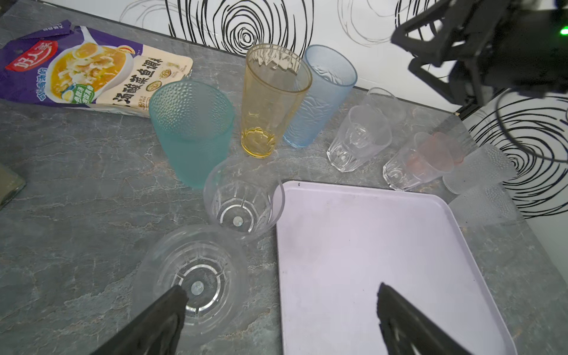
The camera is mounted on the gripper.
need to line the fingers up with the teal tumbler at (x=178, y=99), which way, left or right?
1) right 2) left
2
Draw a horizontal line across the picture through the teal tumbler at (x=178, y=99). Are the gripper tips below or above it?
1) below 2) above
1
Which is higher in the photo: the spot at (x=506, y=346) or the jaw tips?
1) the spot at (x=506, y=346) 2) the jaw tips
2
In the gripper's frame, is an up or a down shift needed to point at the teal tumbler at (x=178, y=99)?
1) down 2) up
2
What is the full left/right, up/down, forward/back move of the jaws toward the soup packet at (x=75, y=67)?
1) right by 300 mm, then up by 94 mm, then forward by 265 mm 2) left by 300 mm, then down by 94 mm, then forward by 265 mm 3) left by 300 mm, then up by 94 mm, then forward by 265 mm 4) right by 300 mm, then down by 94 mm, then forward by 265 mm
3
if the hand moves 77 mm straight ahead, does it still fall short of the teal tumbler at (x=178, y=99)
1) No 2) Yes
2
